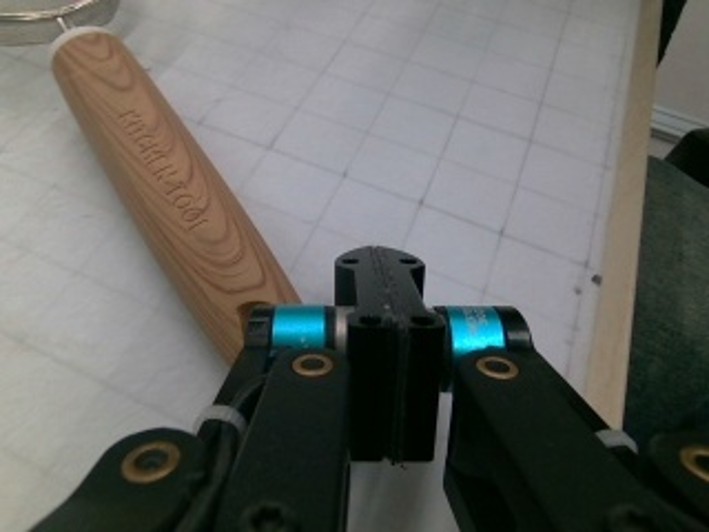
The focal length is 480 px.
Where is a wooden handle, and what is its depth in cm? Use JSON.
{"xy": [216, 258], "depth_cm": 10.6}
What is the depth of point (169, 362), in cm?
10.9
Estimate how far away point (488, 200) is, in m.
0.138
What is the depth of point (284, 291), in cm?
10.0
